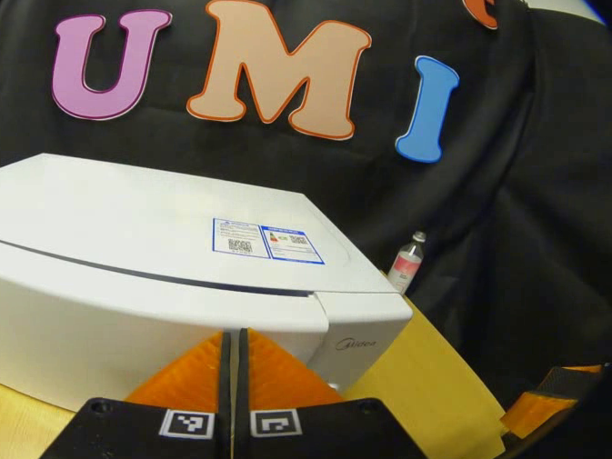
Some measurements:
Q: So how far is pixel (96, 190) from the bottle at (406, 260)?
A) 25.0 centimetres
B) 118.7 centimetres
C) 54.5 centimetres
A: C
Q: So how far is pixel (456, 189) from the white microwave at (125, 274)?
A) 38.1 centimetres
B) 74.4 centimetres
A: B
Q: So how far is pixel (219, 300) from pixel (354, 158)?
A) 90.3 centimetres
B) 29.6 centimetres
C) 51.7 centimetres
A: C
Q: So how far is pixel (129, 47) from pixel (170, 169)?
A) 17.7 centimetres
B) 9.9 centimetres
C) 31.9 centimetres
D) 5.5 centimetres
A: C
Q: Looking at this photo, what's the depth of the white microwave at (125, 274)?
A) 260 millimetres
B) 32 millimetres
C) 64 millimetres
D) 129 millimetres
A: D
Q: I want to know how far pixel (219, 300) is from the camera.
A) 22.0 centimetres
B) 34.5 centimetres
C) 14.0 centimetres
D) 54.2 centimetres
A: C
